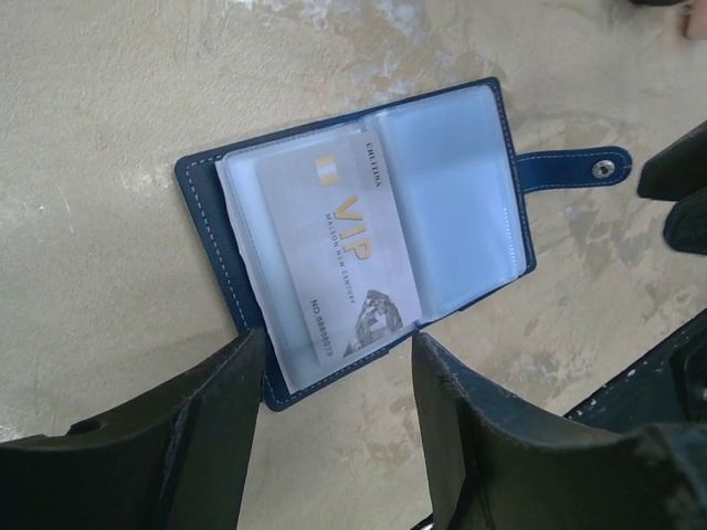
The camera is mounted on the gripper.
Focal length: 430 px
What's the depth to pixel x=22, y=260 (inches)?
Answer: Approximately 5.3 in
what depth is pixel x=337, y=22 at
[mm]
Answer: Approximately 176 mm
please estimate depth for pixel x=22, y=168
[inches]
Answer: Approximately 5.2 in
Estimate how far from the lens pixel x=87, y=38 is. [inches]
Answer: Approximately 5.4 in
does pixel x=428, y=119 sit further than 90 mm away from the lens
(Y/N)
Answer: Y
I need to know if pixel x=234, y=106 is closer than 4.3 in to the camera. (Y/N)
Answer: N
